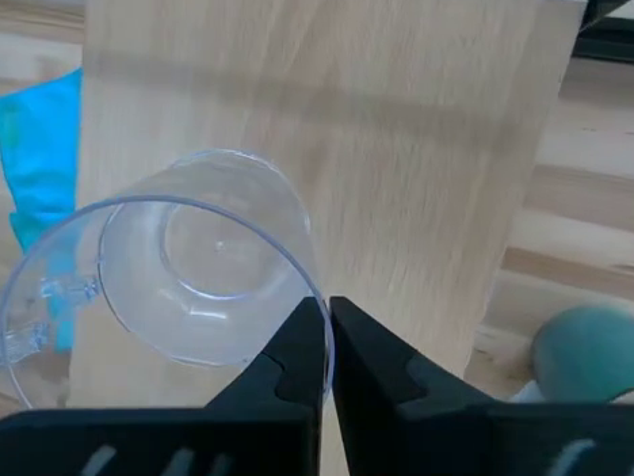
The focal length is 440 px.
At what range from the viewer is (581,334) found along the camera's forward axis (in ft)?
0.917

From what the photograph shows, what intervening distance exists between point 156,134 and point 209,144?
0.027m

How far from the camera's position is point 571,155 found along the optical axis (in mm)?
291

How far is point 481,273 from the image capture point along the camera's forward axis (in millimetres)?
174

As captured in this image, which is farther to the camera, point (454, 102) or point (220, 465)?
point (454, 102)

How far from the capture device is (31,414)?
3.4 cm

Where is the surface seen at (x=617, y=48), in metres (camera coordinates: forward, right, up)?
(0.267, 0.175, 0.111)

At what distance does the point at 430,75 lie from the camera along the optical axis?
162 millimetres

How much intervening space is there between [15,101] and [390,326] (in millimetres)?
383

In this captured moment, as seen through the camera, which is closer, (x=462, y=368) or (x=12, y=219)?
(x=462, y=368)

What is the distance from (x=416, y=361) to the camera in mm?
72

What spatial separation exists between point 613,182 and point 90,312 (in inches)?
12.70

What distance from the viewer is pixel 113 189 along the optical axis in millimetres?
206

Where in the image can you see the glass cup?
(184, 273)

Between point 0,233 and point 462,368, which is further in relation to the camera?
point 0,233

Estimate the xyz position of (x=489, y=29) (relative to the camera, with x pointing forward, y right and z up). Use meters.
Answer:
(0.155, 0.059, 0.072)

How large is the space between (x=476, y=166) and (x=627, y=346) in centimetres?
15.8

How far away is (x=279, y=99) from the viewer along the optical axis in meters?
0.176
